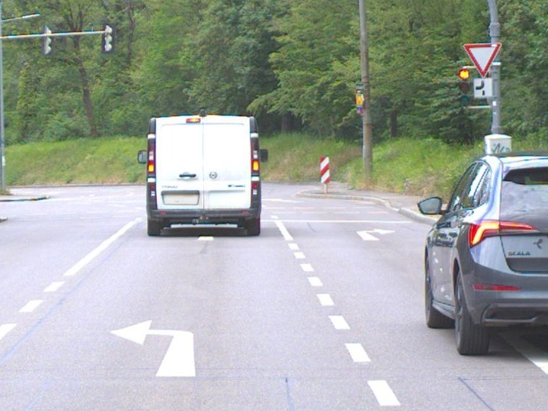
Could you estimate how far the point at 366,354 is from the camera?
59.8ft

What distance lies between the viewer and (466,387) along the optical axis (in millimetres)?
15911

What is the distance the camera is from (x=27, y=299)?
24.5m

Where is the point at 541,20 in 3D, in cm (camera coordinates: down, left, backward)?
(-454, -659, -6166)

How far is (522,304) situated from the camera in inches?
662

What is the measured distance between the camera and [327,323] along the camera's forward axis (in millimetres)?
21437

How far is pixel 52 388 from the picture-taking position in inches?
619

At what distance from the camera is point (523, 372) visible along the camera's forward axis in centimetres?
1700

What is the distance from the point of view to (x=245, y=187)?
39781mm

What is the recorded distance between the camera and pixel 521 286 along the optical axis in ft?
54.8
